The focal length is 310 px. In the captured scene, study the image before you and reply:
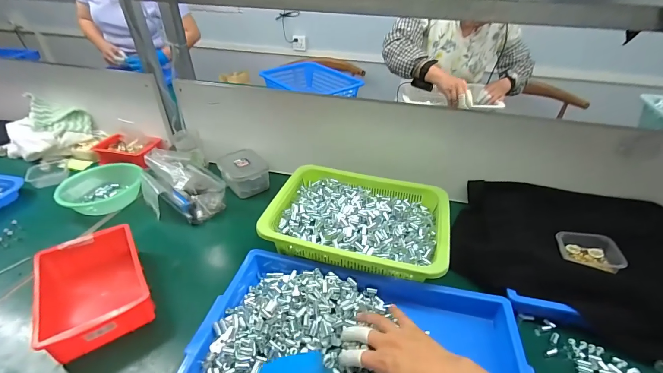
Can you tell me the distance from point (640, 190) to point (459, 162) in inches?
13.46

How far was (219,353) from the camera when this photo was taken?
1.332 feet

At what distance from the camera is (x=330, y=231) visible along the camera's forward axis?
1.754ft

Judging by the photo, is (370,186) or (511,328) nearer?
(511,328)

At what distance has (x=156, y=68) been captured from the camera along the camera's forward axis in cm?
77.6

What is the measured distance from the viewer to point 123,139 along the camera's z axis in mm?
852

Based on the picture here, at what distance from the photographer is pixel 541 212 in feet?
1.941

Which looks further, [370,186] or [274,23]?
[274,23]

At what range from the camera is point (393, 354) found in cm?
38.3

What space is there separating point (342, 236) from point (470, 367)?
250 millimetres

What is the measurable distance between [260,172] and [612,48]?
158.6 cm

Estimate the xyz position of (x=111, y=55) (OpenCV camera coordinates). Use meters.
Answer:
(-0.963, -0.571, 1.373)

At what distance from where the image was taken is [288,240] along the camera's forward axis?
0.532 meters

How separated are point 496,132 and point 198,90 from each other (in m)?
0.716

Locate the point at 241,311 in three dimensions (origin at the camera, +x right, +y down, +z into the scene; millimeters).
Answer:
(-132, 183, 462)

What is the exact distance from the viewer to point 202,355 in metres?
0.411

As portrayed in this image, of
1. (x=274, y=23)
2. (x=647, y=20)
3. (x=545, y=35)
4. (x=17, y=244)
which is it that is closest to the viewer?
(x=647, y=20)

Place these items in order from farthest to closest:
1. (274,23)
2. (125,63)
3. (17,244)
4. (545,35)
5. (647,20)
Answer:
(274,23)
(545,35)
(125,63)
(17,244)
(647,20)

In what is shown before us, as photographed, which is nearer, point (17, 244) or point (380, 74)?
point (17, 244)

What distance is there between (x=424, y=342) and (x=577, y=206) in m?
0.417

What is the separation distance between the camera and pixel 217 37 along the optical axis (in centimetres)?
195.3

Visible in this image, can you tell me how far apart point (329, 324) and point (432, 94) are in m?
0.954

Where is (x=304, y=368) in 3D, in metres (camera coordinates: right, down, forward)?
(-0.033, 0.220, 0.378)
